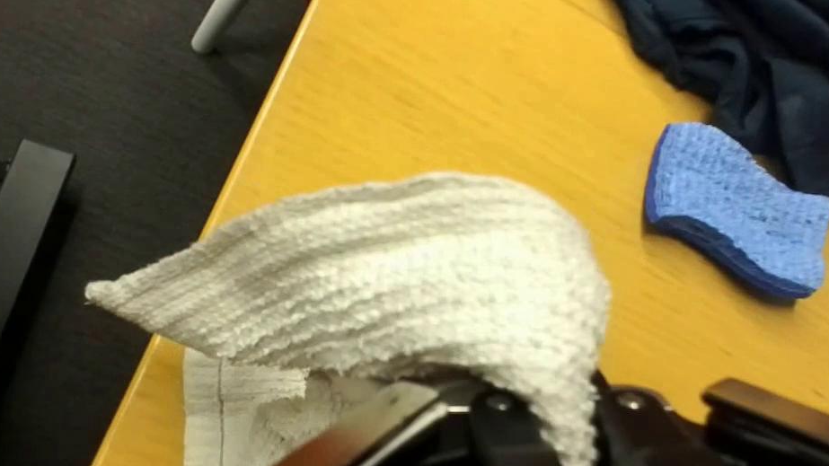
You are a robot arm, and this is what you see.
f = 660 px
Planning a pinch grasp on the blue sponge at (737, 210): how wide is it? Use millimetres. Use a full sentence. The width across the blue sponge at (737, 210) works out to 58 millimetres.
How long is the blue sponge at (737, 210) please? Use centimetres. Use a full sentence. Taking its longest dimension, the blue sponge at (737, 210) measures about 11 centimetres.
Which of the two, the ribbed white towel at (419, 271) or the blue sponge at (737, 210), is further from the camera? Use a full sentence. Comparing the ribbed white towel at (419, 271) with the blue sponge at (737, 210), the object at greater depth is the blue sponge.
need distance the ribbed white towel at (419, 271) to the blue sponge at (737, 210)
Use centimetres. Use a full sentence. The ribbed white towel at (419, 271) and the blue sponge at (737, 210) sit about 27 centimetres from each other.
